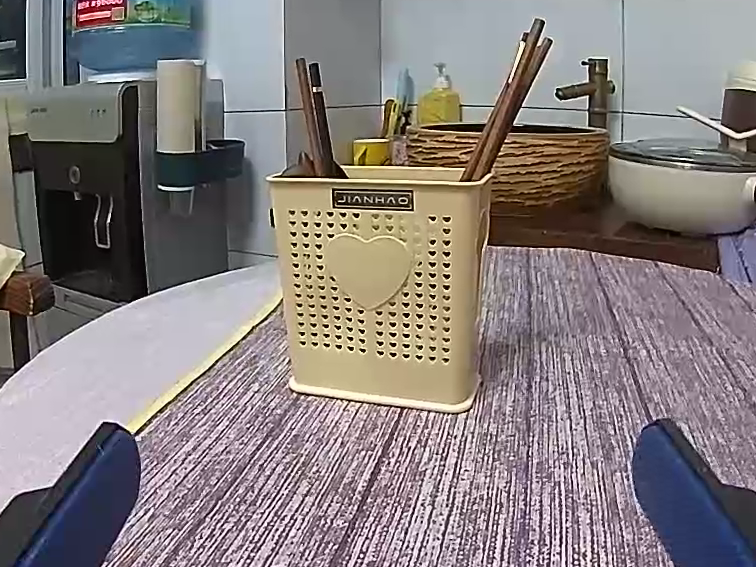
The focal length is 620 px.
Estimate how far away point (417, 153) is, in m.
1.084
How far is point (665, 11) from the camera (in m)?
1.174
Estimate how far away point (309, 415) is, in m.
0.403
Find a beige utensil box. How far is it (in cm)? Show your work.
Location: (381, 248)
Edge pixels: (281, 279), (480, 292)
Size in the image = √((480 - 281)² + (292 - 279)²) = 199 px
Actual size ≈ 13.5 cm
Depth = focal length · actual size / size in the image = 620 · 13.5 / 199 = 42.1 cm
